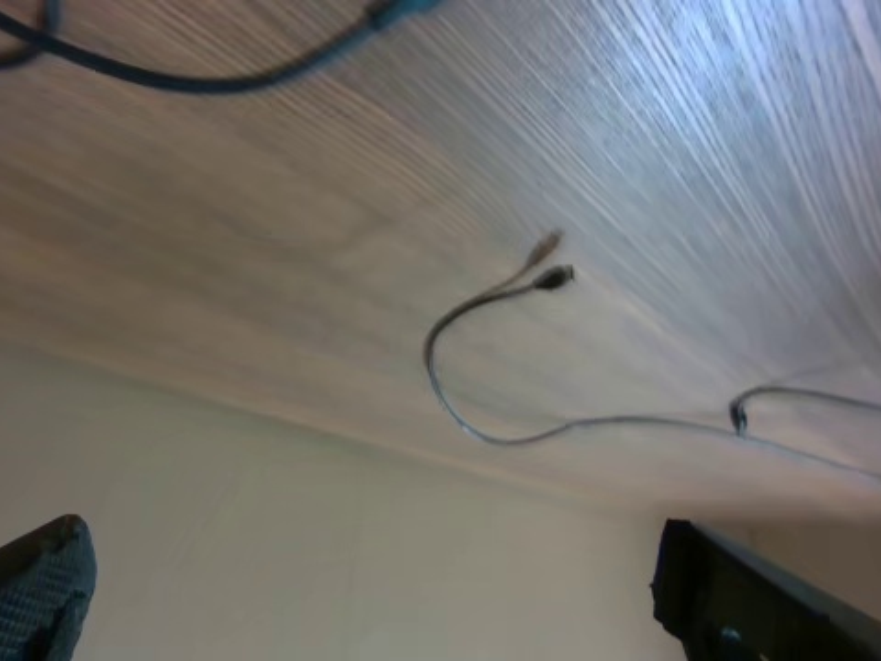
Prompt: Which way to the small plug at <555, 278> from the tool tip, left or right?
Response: Confirmed: right.

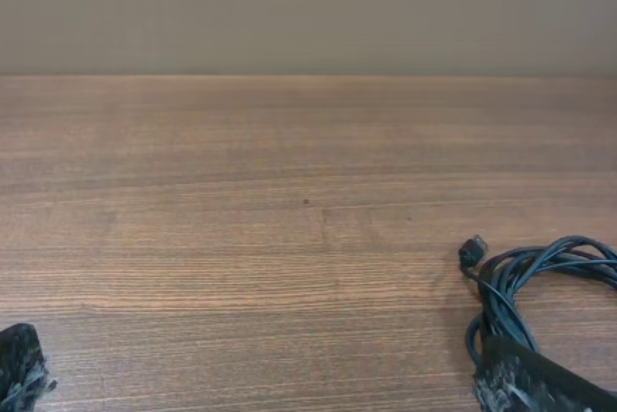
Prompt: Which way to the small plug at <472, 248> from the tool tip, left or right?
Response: Confirmed: right.

